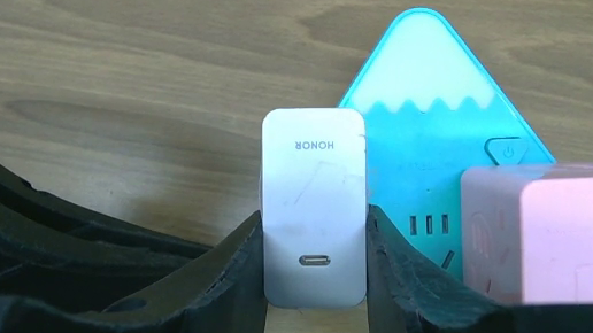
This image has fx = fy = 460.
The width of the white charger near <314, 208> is 2.9cm.
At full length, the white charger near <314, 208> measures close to 5.5cm.
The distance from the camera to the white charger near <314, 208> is 12.5cm.
